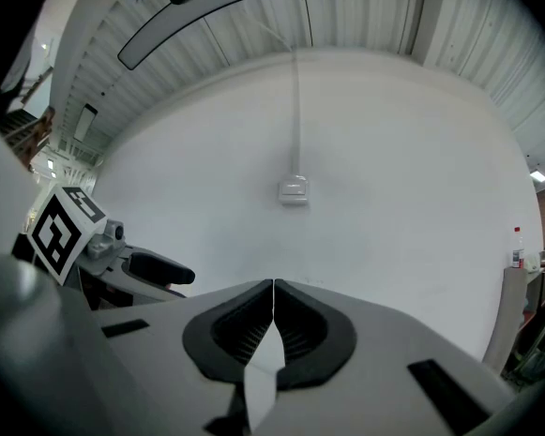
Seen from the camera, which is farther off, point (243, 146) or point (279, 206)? point (243, 146)
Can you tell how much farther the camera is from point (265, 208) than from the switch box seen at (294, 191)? 6.2 centimeters
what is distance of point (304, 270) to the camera 38.4 centimeters
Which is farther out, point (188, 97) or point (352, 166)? point (188, 97)
